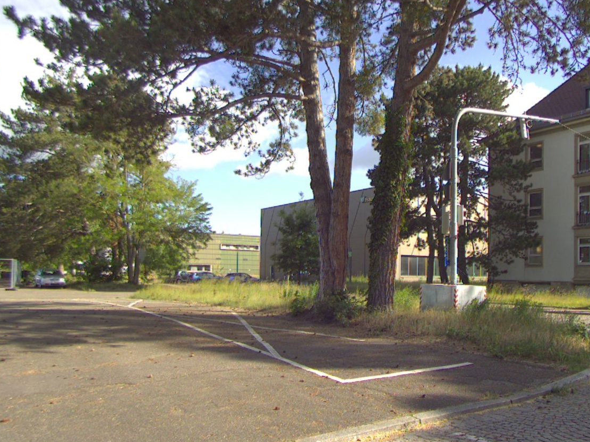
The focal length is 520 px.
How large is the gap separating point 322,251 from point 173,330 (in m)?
5.00

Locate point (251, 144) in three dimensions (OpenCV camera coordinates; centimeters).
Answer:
(-156, -265, 1936)

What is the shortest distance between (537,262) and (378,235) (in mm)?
29574

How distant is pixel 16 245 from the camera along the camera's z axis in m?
42.5

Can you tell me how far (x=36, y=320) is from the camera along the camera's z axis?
437 inches

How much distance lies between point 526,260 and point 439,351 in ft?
112

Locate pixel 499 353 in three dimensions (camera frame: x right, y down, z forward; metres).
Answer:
(3.39, 2.11, 8.43)

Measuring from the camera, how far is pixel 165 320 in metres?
11.7

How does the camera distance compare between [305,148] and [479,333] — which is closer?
[479,333]

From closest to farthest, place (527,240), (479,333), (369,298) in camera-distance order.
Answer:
(479,333)
(369,298)
(527,240)

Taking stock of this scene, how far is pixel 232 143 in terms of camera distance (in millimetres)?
19387

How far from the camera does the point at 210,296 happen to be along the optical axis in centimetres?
1939

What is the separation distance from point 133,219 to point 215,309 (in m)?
25.7

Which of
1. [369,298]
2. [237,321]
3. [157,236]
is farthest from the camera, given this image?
[157,236]

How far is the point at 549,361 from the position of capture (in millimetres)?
7813

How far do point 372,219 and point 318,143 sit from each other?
2469 mm

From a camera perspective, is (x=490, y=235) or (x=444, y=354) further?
(x=490, y=235)

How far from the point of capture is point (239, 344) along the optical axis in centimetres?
898

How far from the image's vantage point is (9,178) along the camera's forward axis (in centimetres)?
4585

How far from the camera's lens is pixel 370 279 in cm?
1368

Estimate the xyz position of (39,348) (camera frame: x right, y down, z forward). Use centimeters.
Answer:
(-401, 193, 824)

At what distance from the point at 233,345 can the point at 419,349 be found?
3.20 m

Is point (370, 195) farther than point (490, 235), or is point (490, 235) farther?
point (490, 235)
